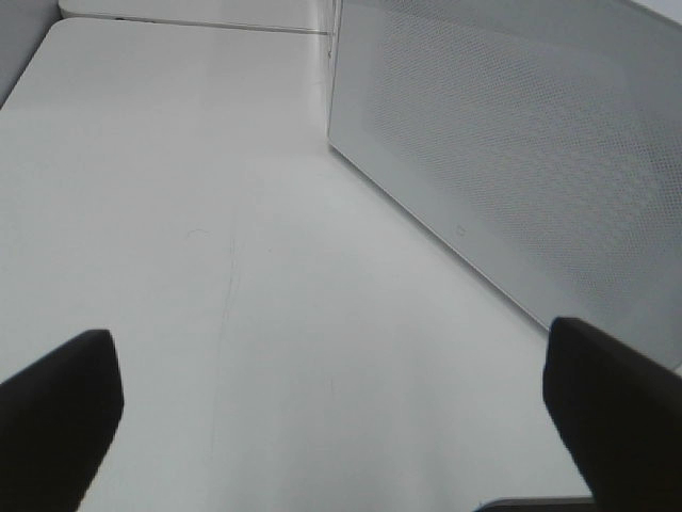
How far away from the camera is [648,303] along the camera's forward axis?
339mm

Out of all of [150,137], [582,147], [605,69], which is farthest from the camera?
[150,137]

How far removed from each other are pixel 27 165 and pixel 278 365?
32.2 centimetres

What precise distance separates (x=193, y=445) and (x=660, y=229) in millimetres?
321

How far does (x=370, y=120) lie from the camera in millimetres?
484

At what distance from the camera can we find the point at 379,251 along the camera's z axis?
0.47 m

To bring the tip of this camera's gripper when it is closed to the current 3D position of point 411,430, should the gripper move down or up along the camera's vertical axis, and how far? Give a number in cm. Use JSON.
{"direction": "down", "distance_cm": 10.5}

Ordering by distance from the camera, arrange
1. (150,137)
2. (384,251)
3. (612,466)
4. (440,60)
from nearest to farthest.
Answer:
1. (612,466)
2. (440,60)
3. (384,251)
4. (150,137)

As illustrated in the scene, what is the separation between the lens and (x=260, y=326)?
0.41m

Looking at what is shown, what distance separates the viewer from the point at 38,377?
0.309ft

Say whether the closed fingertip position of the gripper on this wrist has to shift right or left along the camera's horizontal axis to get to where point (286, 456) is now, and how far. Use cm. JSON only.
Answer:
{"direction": "left", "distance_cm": 3.5}

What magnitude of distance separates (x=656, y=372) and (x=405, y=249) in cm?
38.2

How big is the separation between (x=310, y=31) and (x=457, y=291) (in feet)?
1.43

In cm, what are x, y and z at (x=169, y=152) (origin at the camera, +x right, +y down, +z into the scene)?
(-17.1, -8.2, 53.5)

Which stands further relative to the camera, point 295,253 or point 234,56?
point 234,56

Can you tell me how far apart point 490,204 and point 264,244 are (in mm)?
195

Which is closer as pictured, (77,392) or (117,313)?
(77,392)

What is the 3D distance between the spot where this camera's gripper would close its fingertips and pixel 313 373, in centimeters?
27.8

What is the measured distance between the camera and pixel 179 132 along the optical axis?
1.826ft

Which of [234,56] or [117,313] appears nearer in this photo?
[117,313]

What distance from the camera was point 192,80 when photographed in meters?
0.62

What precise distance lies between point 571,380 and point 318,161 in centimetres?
45.0

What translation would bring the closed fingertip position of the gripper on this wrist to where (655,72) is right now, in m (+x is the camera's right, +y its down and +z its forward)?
(0.166, -0.116, 0.158)

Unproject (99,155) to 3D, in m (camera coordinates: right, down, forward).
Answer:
(-0.237, -0.077, 0.524)

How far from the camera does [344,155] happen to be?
21.35 inches

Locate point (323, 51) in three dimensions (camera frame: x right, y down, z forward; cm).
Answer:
(-2.0, -23.3, 68.0)

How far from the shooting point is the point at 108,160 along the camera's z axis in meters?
0.52
